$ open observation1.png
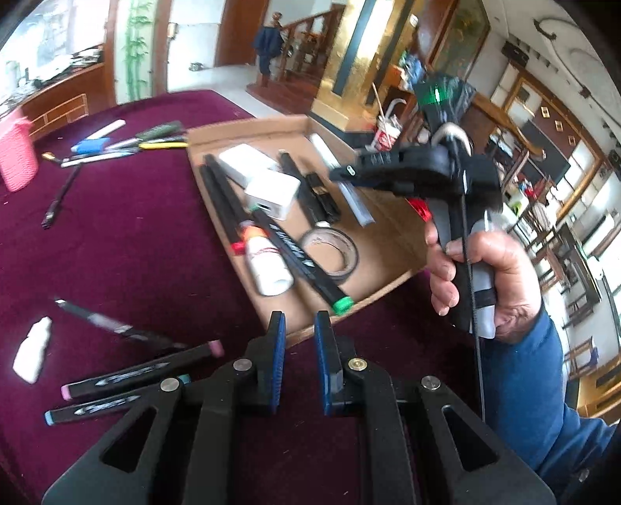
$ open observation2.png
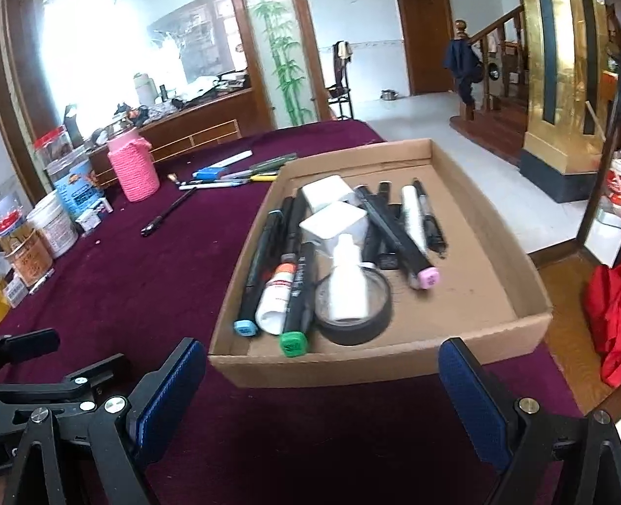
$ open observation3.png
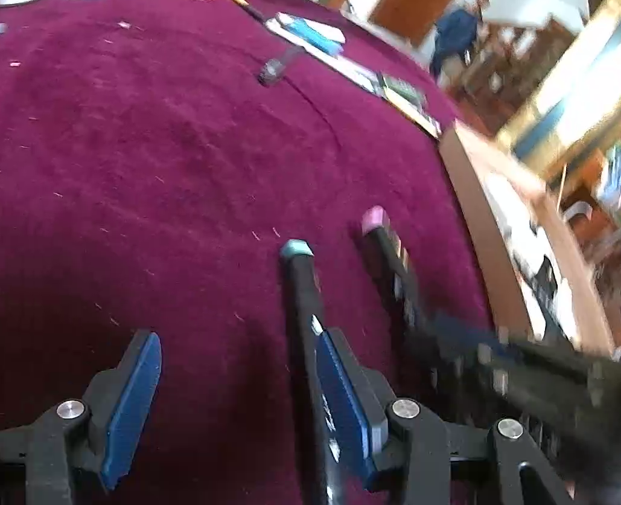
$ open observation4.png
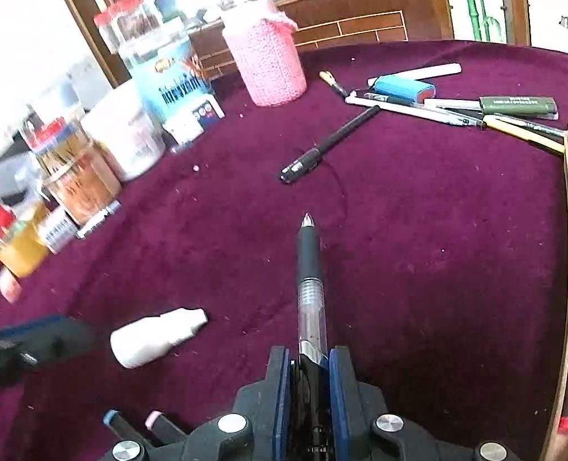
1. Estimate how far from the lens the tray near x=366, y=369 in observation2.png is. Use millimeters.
154
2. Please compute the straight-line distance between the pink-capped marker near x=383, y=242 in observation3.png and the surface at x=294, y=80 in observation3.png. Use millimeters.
194
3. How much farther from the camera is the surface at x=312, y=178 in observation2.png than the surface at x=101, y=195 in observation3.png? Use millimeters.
247
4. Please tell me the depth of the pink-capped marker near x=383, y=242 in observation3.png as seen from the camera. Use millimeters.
218
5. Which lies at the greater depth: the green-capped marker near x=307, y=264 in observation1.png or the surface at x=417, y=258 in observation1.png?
surface at x=417, y=258 in observation1.png
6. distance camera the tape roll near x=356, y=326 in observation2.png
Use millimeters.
182
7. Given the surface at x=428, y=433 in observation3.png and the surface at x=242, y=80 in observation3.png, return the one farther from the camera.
surface at x=242, y=80 in observation3.png
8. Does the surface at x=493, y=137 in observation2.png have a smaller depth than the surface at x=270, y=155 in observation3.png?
No
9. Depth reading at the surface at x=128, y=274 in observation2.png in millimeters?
336
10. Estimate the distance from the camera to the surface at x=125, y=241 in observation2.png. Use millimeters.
414
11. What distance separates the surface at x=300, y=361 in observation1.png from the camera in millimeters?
178
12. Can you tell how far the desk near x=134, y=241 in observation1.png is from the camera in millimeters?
198
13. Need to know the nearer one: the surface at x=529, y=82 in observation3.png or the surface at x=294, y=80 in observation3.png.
surface at x=294, y=80 in observation3.png
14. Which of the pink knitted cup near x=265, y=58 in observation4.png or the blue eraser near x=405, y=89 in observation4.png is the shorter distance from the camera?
blue eraser
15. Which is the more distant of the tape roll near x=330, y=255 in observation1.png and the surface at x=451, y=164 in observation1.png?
tape roll near x=330, y=255 in observation1.png
